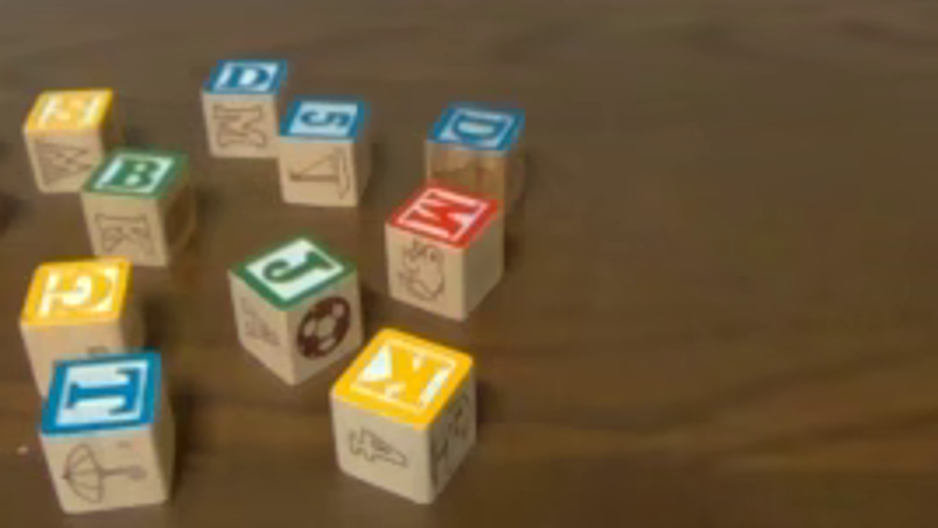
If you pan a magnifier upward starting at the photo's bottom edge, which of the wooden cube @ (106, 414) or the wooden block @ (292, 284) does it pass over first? The wooden cube
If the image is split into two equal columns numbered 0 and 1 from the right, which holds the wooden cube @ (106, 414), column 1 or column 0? Column 1
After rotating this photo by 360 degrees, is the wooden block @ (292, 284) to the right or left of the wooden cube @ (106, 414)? Right
